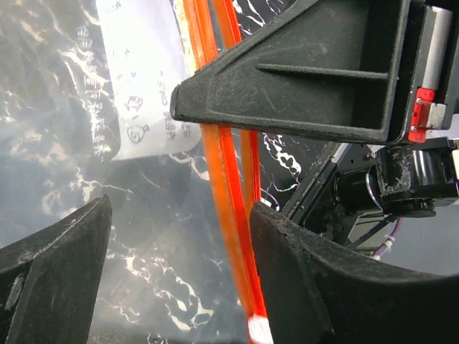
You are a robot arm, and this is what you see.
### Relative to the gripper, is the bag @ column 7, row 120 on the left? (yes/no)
yes

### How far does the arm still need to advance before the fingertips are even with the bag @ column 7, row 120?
roughly 156 mm

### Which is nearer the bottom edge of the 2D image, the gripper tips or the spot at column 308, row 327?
the spot at column 308, row 327

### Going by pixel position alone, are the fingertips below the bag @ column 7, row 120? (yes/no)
yes

